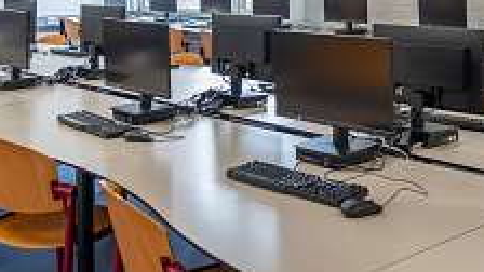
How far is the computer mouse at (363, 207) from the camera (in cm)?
208.8
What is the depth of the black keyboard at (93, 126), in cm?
315.8
